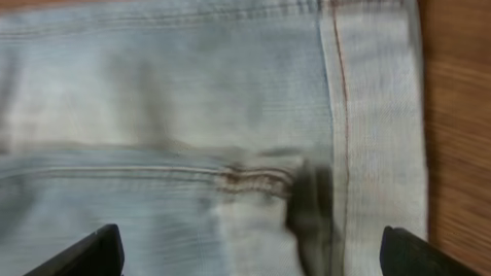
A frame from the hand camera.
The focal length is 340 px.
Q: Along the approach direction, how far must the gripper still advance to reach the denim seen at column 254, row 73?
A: 0.086 metres
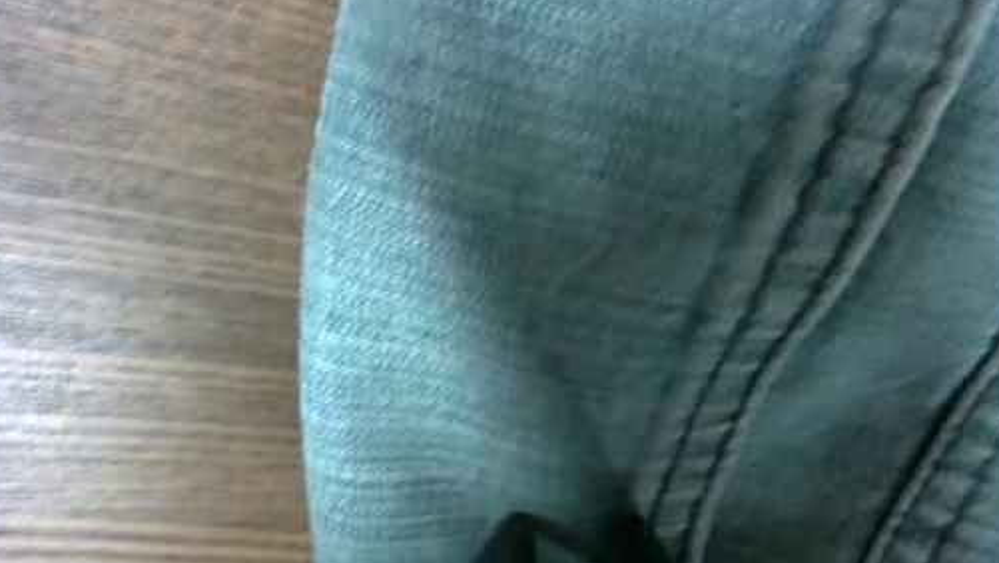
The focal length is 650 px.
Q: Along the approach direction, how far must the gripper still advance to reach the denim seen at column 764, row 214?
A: 0.032 metres
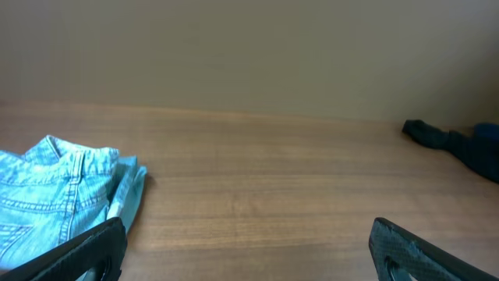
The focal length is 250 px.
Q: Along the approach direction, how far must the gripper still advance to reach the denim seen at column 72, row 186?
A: 0.182 metres
